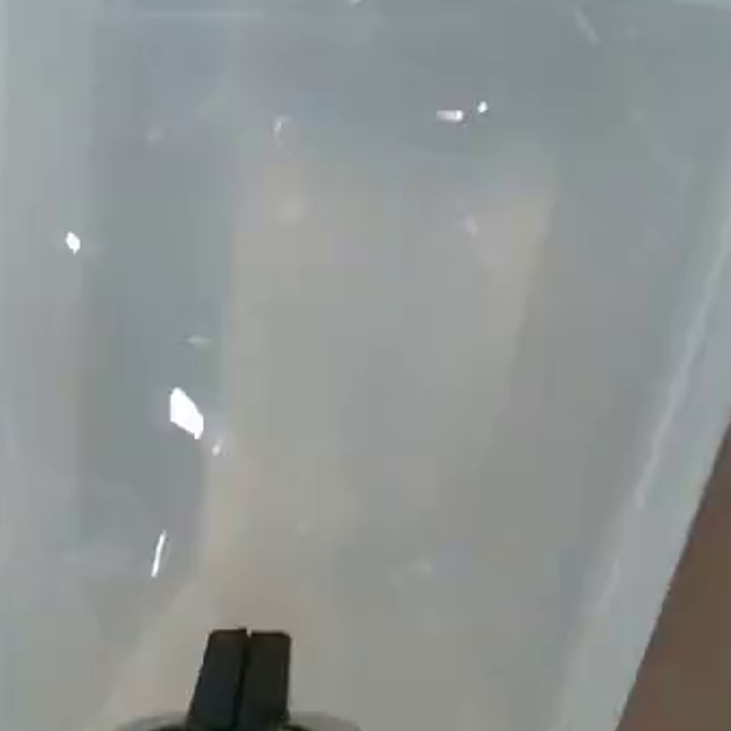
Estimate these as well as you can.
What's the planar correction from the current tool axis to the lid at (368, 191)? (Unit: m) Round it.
0.03 meters right and 0.10 meters up

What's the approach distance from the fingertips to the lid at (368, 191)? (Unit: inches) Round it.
4 inches

